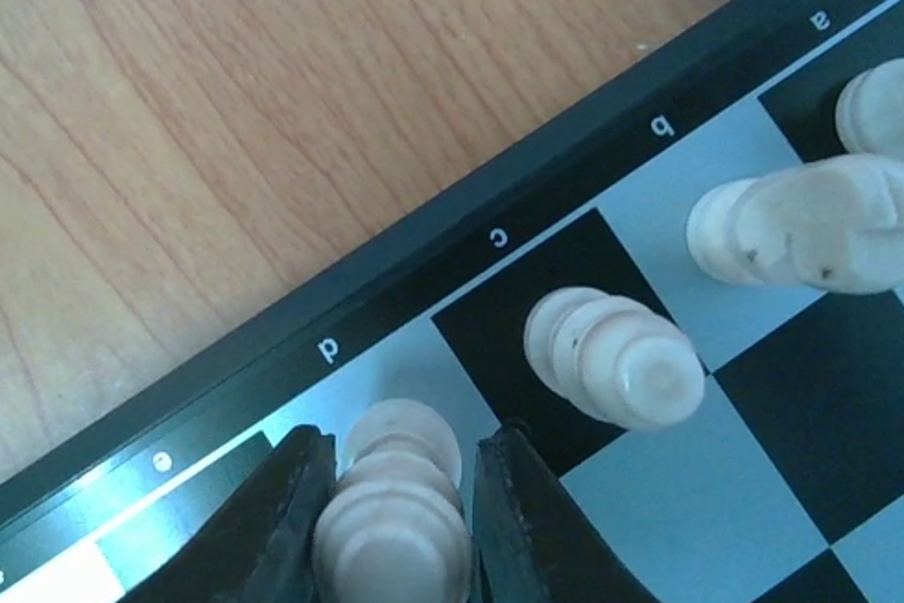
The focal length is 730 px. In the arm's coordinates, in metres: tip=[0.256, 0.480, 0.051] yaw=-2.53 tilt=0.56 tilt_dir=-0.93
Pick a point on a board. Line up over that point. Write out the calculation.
Board: pixel (812, 517)
Going straight down, the gripper lands at: (412, 468)
Gap right in the picture ~ 0.062 m
Gap up in the picture ~ -0.011 m
Picture right, in the arm's axes = (cos(yaw), sin(yaw)) = (cos(-2.53), sin(-2.53)) = (-0.819, -0.574)
Picture up, in the arm's axes = (-sin(yaw), cos(yaw)) = (0.574, -0.819)
Move = gap right * picture right + gap up * picture up = 0.062 * (-0.819, -0.574) + (-0.011) * (0.574, -0.819) = (-0.057, -0.027) m
Goal = tip + move = (0.256, 0.480) + (-0.057, -0.027) = (0.199, 0.453) m
Length of the move = sqrt((-0.057)**2 + (-0.027)**2) = 0.063 m
Already lined up (within 0.02 m)? 0.063 >= 0.02, so no
